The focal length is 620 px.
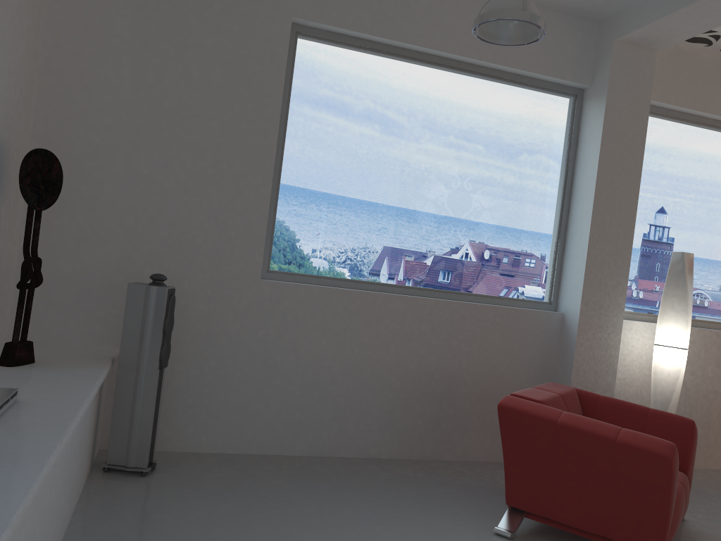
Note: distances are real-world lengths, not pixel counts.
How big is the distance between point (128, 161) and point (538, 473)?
3.11 meters

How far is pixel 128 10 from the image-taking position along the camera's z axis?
396 centimetres

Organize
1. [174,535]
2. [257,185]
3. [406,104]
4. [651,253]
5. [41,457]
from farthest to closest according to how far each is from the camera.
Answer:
1. [651,253]
2. [406,104]
3. [257,185]
4. [174,535]
5. [41,457]

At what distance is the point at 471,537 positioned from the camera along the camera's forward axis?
3.36 m

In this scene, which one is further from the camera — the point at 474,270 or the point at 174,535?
the point at 474,270

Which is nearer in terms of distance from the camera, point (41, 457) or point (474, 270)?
point (41, 457)

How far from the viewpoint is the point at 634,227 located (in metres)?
4.85

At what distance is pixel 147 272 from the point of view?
13.3 ft

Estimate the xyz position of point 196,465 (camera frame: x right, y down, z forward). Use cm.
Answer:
(-103, 123, 393)

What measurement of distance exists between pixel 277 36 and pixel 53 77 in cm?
144

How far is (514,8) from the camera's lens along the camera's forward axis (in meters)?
3.18

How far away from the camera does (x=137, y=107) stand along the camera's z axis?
4.00 m

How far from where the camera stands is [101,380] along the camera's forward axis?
3.16m

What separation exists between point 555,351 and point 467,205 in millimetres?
1350

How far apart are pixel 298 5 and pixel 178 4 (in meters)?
0.79

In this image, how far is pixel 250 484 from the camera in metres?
3.72

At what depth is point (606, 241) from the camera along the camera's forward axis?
188 inches

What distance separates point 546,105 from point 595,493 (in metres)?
3.01

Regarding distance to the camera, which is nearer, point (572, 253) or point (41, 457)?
point (41, 457)

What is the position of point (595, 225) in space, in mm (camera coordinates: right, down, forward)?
(1785, -340, 4746)

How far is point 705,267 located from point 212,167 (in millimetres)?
4255

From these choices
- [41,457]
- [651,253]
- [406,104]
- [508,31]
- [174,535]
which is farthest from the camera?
[651,253]

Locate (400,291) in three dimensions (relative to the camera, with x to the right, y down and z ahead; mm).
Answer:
(296, 160, 4652)
